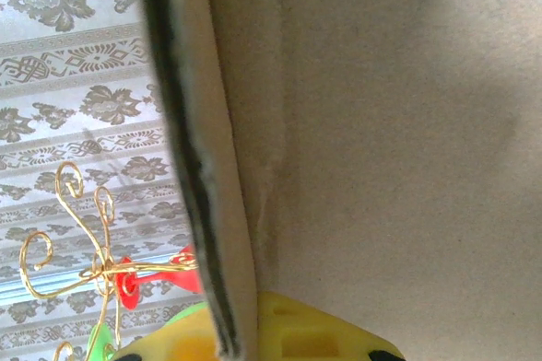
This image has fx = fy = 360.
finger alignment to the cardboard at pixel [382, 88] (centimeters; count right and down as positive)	+3.4, -5.3
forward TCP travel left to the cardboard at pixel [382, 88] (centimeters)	2.5
